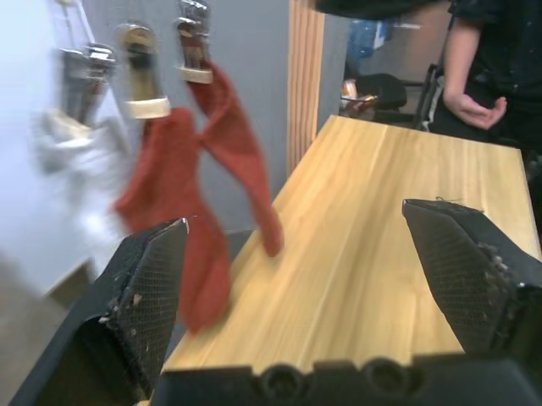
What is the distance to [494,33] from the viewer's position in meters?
0.858

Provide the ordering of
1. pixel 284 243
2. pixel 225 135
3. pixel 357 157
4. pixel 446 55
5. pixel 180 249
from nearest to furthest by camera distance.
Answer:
pixel 180 249, pixel 225 135, pixel 284 243, pixel 357 157, pixel 446 55

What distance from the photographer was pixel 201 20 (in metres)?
0.193

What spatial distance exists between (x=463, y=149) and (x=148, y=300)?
0.551m

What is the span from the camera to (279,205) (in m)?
0.398

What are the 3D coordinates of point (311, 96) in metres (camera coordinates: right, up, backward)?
(0.048, 0.145, -0.462)

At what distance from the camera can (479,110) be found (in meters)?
0.908

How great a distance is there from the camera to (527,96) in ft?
2.813

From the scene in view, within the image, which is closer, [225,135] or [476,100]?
[225,135]

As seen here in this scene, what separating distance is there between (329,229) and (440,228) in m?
0.283

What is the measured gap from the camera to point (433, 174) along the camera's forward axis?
1.504 ft

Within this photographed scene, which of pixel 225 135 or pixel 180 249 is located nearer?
pixel 180 249

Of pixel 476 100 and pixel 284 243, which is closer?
pixel 284 243

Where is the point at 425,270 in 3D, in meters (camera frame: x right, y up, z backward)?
(0.044, -0.020, -0.098)

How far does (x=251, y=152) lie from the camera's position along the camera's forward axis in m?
0.257

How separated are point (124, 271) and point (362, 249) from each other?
30.2 centimetres

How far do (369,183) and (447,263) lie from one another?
365 mm

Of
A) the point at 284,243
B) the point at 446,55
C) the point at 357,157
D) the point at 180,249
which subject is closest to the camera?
the point at 180,249

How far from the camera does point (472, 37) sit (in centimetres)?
87.1

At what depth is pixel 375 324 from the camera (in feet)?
0.914

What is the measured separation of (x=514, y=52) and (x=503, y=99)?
11.3cm

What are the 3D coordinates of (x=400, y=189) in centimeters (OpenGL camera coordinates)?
(16.0, 1.6, -43.0)

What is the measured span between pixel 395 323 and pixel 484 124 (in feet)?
2.777
